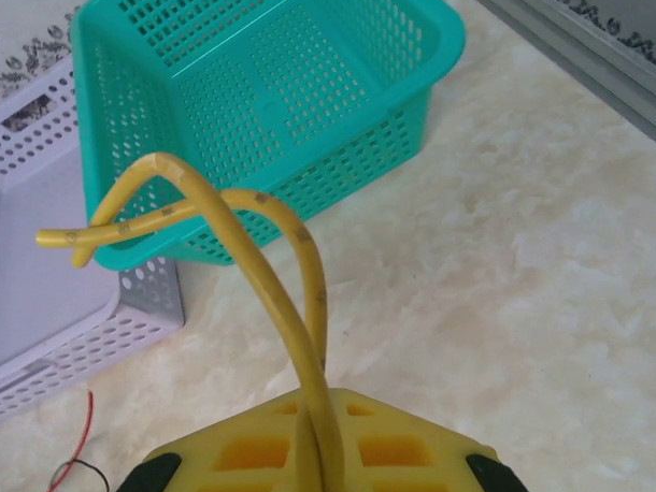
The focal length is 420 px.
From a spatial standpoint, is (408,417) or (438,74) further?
(438,74)

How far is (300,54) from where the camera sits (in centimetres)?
43.1

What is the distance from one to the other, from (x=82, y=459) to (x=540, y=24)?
526mm

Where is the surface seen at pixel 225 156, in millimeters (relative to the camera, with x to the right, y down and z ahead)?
(-99, -86, 406)

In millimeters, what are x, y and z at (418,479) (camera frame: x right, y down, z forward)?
(13, 33, 58)

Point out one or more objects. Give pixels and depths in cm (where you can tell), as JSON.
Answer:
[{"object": "yellow wire", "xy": [279, 213]}, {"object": "teal basket", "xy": [301, 83], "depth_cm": 41.1}]

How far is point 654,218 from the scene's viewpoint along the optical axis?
25.3 cm

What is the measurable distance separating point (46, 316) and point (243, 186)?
30.5 cm

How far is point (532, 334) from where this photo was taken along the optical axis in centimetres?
25.1

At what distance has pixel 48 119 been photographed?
1.592ft

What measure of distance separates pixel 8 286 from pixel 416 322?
44.3cm

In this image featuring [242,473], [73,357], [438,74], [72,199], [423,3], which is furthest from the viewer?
[72,199]

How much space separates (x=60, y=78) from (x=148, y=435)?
0.388m

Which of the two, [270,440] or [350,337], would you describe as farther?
[350,337]

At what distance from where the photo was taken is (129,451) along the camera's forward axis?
12.46 inches

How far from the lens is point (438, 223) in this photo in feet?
0.992

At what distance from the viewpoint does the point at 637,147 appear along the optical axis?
274 mm

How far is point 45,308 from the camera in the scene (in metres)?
0.415
